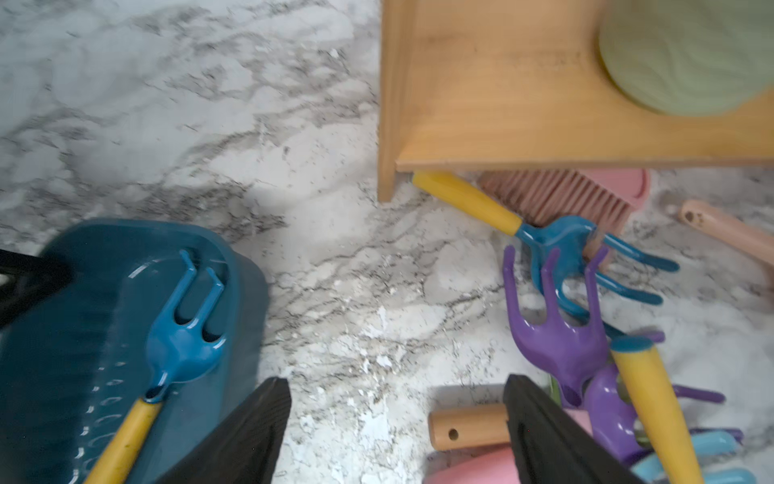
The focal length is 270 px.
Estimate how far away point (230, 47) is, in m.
0.309
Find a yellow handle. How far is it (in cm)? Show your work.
Location: (111, 469)
Edges: (113, 437), (138, 453)
Size in the image = √((138 − 113)² + (453 − 437)²) = 30 px
True size ≈ 2.2 cm
Distance = focal length × true size / size in the image = 270 × 2.2 / 30 = 19.8 cm
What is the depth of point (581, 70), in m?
0.188
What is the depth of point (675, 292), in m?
0.223
